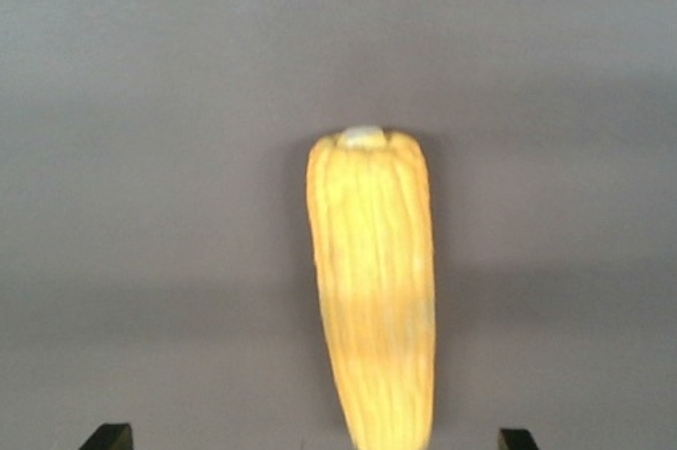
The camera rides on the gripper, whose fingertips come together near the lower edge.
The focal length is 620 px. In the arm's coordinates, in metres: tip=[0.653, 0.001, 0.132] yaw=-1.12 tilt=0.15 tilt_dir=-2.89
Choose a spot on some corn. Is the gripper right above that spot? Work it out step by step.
Corn: pixel (376, 286)
Spot straight below the gripper: (339, 305)
Error right in the image ~ 0.015 m
Error up in the image ~ 0.010 m
Image right, in the arm's axes = (cos(yaw), sin(yaw)) = (cos(-1.12), sin(-1.12)) = (0.436, -0.900)
Image up, in the arm's axes = (-sin(yaw), cos(yaw)) = (0.900, 0.436)
Move = error right * image right + error up * image up = 0.015 * (0.436, -0.900) + 0.010 * (0.900, 0.436) = (0.016, -0.009) m
Goal = tip + move = (0.653, 0.001) + (0.016, -0.009) = (0.669, -0.008) m
Length of the move = sqrt(0.016**2 + (-0.009)**2) = 0.018 m
Lined up (within 0.02 m)? 0.018 < 0.02, so yes
